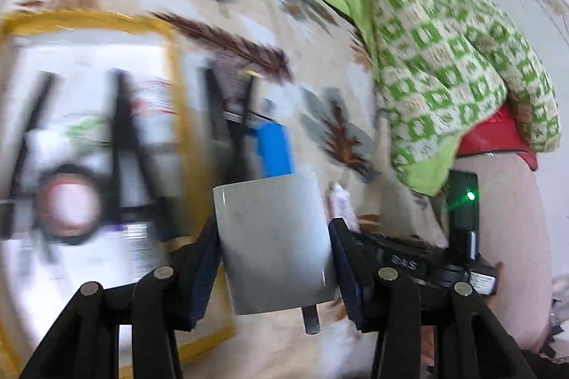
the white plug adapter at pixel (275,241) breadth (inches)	1.8
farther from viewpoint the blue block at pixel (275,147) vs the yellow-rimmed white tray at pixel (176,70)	blue block
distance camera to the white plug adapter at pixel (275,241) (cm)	10.5
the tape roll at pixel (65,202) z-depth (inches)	5.9
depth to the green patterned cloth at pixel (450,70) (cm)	33.5
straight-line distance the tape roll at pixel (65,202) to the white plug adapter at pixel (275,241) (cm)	16.4
